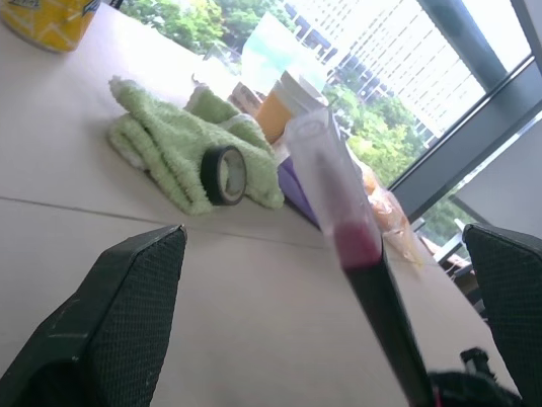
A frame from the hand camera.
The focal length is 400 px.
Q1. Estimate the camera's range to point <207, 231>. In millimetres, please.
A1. 311 millimetres

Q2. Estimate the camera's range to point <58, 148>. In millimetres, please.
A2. 265 millimetres

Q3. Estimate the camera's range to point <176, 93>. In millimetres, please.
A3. 478 millimetres

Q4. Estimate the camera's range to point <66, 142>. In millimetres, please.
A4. 275 millimetres

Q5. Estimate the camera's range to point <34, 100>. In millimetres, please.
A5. 287 millimetres

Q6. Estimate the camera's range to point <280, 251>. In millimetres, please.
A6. 367 millimetres

